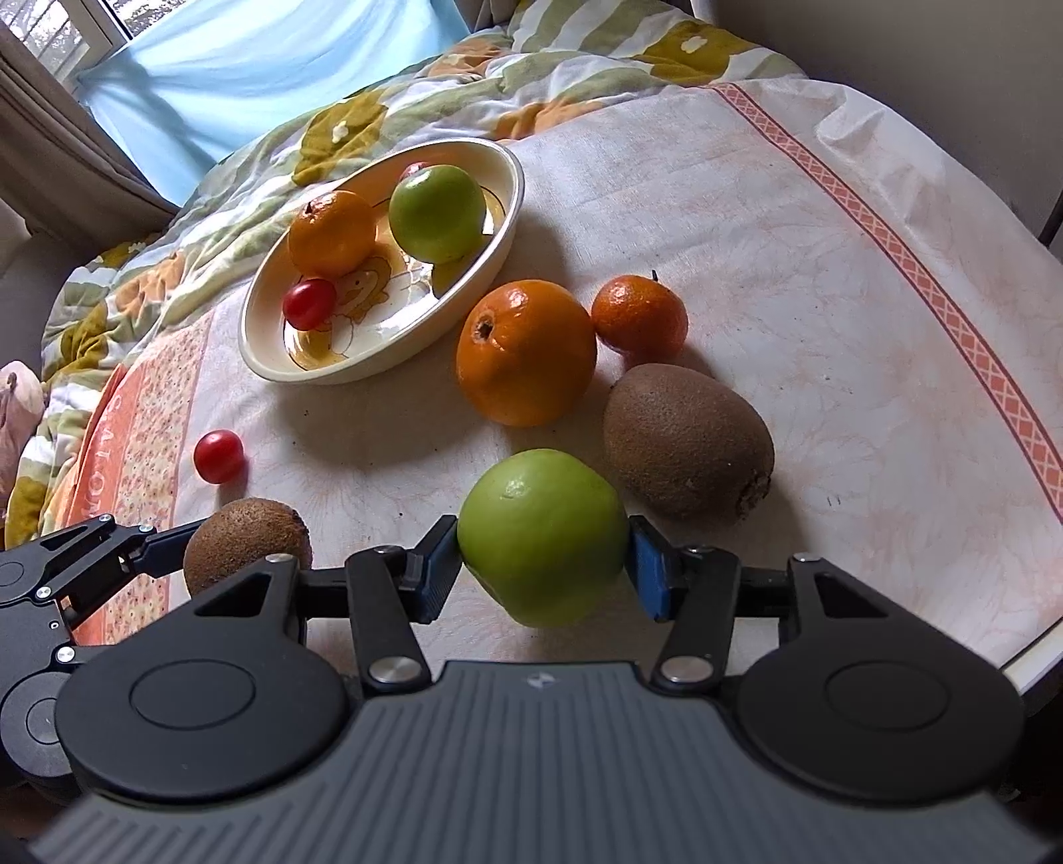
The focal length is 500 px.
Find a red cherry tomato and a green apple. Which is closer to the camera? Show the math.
Red cherry tomato: at (219, 451), depth ≈ 24.8 cm
Green apple: at (540, 526), depth ≈ 11.5 cm
Comparison: 11.5 < 24.8
Closer: green apple
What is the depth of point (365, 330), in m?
0.272
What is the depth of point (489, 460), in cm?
21.2
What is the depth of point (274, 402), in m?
0.280
